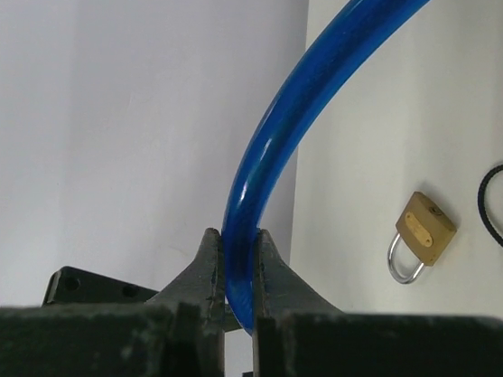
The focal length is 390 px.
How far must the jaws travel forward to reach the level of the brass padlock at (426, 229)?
Still 5.7 inches.
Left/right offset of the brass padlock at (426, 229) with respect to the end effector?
7.6 inches to the right.
